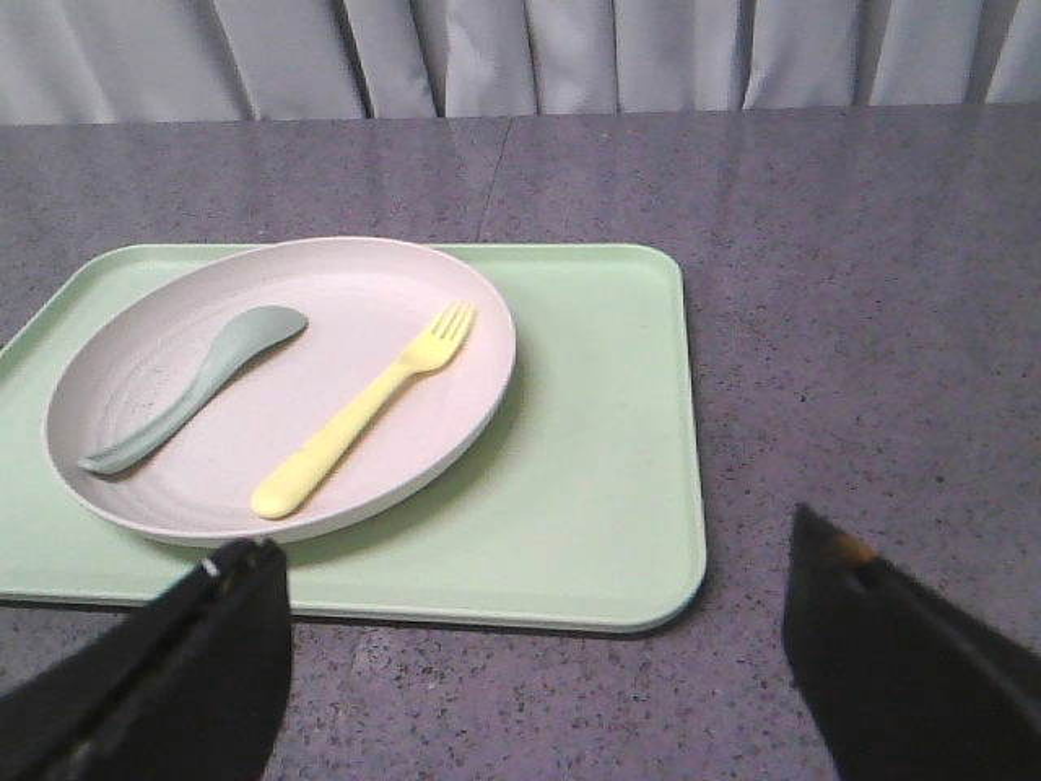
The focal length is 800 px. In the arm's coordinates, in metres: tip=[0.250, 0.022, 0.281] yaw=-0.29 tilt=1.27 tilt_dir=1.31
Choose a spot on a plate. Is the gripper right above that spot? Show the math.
Plate: pixel (366, 293)
Where the gripper would land: below the picture
Gap right in the picture ≈ -0.107 m
Gap up in the picture ≈ 0.327 m
Picture right, in the arm's axes = (cos(yaw), sin(yaw)) = (cos(-0.29), sin(-0.29)) = (0.958, -0.286)
Picture up, in the arm's axes = (-sin(yaw), cos(yaw)) = (0.286, 0.958)
Move = gap right · picture right + gap up · picture up = -0.107 · (0.958, -0.286) + 0.327 · (0.286, 0.958) = (-0.009, 0.344) m
Target = tip + move = (0.250, 0.022) + (-0.009, 0.344) = (0.241, 0.366) m
Length of the move = √((-0.009)² + 0.344²) = 0.344 m
Lined up (within 0.02 m)? 0.344 ≥ 0.02, so no
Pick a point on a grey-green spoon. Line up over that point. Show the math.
Grey-green spoon: pixel (257, 329)
Where the gripper would land: below the picture
Gap right in the picture ≈ -0.157 m
Gap up in the picture ≈ 0.282 m
Picture right, in the arm's axes = (cos(yaw), sin(yaw)) = (cos(-0.29), sin(-0.29)) = (0.958, -0.286)
Picture up, in the arm's axes = (-sin(yaw), cos(yaw)) = (0.286, 0.958)
Move = gap right · picture right + gap up · picture up = -0.157 · (0.958, -0.286) + 0.282 · (0.286, 0.958) = (-0.070, 0.315) m
Target = tip + move = (0.250, 0.022) + (-0.070, 0.315) = (0.180, 0.337) m
Length of the move = √((-0.070)² + 0.315²) = 0.323 m
Lined up before the move (within 0.02 m)? 0.323 ≥ 0.02, so no
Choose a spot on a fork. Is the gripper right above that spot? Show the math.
Fork: pixel (295, 480)
Where the gripper would land: below the picture
Gap right in the picture ≈ -0.120 m
Gap up in the picture ≈ 0.183 m
Picture right, in the arm's axes = (cos(yaw), sin(yaw)) = (cos(-0.29), sin(-0.29)) = (0.958, -0.286)
Picture up, in the arm's axes = (-sin(yaw), cos(yaw)) = (0.286, 0.958)
Move = gap right · picture right + gap up · picture up = -0.120 · (0.958, -0.286) + 0.183 · (0.286, 0.958) = (-0.063, 0.210) m
Target = tip + move = (0.250, 0.022) + (-0.063, 0.210) = (0.187, 0.232) m
Length of the move = √((-0.063)² + 0.210²) = 0.219 m
Lined up (within 0.02 m)? 0.219 ≥ 0.02, so no
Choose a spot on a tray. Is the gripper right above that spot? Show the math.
Tray: pixel (565, 524)
Where the gripper would land: below the picture
Gap right in the picture ≈ 0.000 m
Gap up in the picture ≈ 0.155 m
Picture right, in the arm's axes = (cos(yaw), sin(yaw)) = (cos(-0.29), sin(-0.29)) = (0.958, -0.286)
Picture up, in the arm's axes = (-sin(yaw), cos(yaw)) = (0.286, 0.958)
Move = gap right · picture right + gap up · picture up = 0.000 · (0.958, -0.286) + 0.155 · (0.286, 0.958) = (0.044, 0.148) m
Target = tip + move = (0.250, 0.022) + (0.044, 0.148) = (0.294, 0.170) m
Length of the move = √(0.044² + 0.148²) = 0.154 m
Lined up (within 0.02 m)? 0.154 ≥ 0.02, so no
